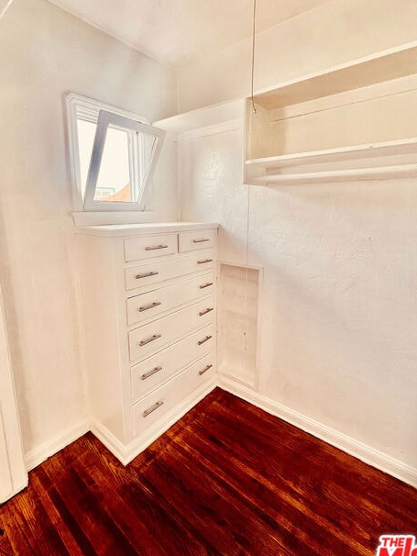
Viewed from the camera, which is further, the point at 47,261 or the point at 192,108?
the point at 192,108

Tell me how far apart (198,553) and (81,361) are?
1.17 metres

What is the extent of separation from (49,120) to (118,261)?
900 millimetres

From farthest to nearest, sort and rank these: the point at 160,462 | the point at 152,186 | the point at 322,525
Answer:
the point at 152,186 → the point at 160,462 → the point at 322,525

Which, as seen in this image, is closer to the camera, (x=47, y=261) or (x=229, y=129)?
(x=47, y=261)

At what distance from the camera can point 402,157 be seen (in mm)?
1293

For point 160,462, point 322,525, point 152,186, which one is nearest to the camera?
point 322,525

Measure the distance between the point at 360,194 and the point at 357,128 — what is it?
0.35 metres

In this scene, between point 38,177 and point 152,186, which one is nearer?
point 38,177

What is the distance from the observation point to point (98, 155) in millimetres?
1531

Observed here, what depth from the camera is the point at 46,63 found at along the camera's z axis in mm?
1340

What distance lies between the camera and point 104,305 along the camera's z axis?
1525 mm

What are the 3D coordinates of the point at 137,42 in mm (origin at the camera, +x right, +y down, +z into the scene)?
(-487, -1599, 1658)

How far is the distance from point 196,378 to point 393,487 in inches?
50.8

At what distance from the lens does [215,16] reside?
1.46 meters

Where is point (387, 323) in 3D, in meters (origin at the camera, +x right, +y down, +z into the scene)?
(0.98, 0.24, 1.51)

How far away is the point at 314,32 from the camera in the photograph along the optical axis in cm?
145

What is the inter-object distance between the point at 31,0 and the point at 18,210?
1090mm

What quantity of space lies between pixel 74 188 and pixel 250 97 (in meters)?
1.16

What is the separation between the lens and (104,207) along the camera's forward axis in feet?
5.62

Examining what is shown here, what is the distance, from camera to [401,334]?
1478 millimetres

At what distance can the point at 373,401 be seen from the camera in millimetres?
1638

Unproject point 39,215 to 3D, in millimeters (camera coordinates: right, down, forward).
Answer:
(-957, -361, 1448)
